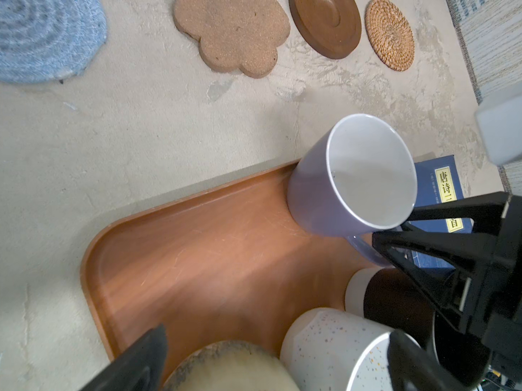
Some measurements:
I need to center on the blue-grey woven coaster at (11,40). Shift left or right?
left

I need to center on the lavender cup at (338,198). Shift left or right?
right

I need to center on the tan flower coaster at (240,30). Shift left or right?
left

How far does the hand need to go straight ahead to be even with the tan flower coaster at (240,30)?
about 23.5 cm

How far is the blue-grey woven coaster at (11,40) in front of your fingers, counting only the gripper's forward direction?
about 13.5 cm

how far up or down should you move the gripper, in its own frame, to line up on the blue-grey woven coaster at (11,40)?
up: 11.0 cm

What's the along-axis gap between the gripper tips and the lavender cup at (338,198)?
about 9.8 cm

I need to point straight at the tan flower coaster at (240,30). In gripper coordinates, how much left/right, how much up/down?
left: 3.2 cm, then up: 12.9 cm

